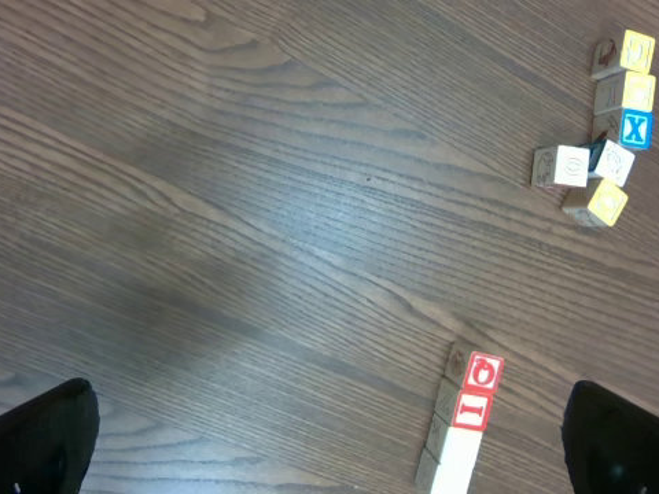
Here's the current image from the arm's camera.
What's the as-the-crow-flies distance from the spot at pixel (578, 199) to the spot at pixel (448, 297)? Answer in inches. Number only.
5.4
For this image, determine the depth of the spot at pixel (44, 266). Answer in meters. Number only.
0.299
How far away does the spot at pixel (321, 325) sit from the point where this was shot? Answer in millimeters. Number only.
346
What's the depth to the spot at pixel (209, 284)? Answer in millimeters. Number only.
325
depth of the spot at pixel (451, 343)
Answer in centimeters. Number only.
37.2
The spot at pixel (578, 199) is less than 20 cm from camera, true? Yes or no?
No
